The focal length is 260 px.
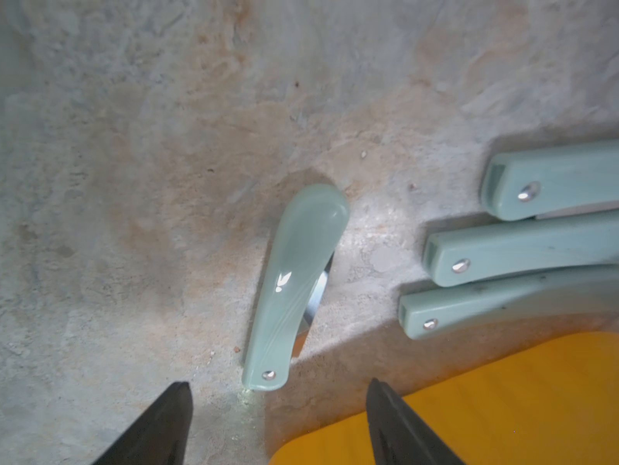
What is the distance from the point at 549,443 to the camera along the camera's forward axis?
10.8 centimetres

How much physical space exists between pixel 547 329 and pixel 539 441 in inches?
2.12

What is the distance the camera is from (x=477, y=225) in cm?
10.9

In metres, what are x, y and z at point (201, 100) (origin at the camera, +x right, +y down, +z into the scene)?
(-0.032, -0.036, 0.075)

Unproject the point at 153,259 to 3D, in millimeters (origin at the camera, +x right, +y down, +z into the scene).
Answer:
(-60, 10, 93)

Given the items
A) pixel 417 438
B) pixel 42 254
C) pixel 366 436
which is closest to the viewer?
pixel 417 438

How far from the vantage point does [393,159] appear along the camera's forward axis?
0.301 feet

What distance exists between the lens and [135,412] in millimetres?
129

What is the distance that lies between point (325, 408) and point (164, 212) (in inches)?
5.23

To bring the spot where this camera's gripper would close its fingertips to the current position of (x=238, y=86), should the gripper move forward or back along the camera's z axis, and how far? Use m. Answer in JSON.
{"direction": "back", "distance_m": 0.018}

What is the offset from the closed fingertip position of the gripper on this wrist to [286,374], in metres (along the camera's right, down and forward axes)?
(-0.001, 0.010, 0.031)

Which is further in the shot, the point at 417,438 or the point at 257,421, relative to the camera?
the point at 257,421

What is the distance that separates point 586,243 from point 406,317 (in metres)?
0.068

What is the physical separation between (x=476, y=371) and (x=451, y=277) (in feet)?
0.221

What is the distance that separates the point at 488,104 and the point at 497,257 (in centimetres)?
5.1

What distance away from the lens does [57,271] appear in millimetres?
89

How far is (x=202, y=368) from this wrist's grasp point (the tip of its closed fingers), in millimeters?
52

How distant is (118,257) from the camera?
0.091m

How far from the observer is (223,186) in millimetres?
86

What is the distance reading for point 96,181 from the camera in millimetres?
79

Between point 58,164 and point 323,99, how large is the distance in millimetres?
85

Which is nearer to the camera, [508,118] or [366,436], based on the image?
[508,118]

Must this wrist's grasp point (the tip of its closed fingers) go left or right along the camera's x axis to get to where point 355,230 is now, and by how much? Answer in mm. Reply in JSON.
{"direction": "right", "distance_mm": 27}

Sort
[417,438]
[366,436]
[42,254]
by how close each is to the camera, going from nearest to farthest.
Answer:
[417,438] → [42,254] → [366,436]

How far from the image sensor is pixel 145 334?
108mm

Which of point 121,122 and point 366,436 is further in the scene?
point 366,436

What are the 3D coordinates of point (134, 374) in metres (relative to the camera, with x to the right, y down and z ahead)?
(-0.087, 0.066, 0.117)
